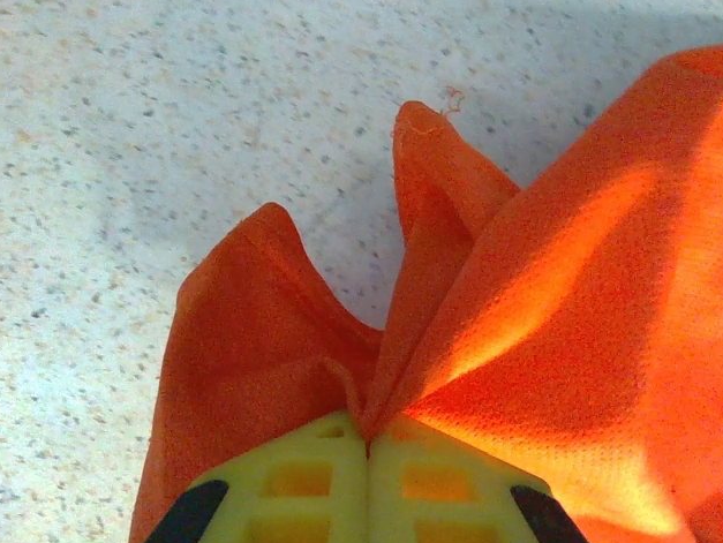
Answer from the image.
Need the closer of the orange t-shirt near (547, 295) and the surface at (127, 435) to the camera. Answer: orange t-shirt near (547, 295)
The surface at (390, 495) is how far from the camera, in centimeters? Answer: 6.1
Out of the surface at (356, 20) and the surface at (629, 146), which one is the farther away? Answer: surface at (356, 20)
